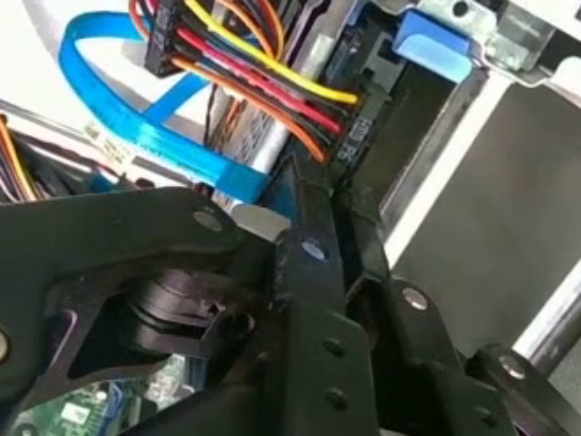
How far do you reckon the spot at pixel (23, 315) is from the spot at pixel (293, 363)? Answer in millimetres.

approx. 32 mm

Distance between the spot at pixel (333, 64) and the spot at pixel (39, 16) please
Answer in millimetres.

approx. 185 mm

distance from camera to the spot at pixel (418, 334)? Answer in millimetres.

approx. 119 mm

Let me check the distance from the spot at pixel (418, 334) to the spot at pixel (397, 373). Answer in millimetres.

approx. 9 mm

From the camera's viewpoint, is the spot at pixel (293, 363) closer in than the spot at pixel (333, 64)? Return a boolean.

true

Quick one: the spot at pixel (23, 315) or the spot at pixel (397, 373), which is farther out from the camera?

the spot at pixel (397, 373)

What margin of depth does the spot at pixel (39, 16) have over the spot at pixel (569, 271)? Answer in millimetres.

approx. 122 mm

